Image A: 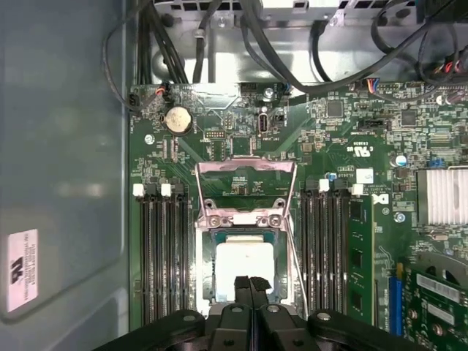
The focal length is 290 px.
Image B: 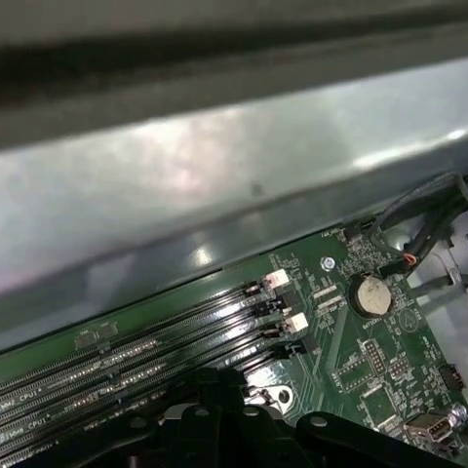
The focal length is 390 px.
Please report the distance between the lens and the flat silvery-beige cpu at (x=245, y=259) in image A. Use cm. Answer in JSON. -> {"answer_cm": 21.8}
